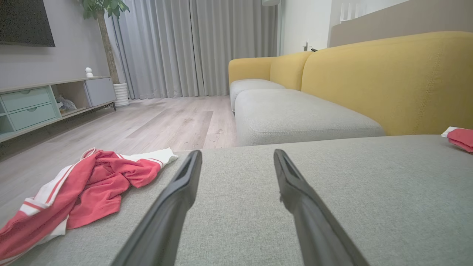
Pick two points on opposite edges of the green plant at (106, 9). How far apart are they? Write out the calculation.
Real span ~ 62.0 cm
Edges: (84, 9), (129, 9)
Span in the image = 129 - 84 = 45 px
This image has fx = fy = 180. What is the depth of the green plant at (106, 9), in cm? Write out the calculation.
Distance = focal length * real span / span in the image = 180 * 62.0 / 45 = 248.0 cm
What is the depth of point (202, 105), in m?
2.79
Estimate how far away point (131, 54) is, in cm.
332.2
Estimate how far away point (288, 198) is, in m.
0.08
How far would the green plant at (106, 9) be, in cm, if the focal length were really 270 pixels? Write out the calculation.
Distance = focal length * real span / span in the image = 270 * 62.0 / 45 = 372.0 cm
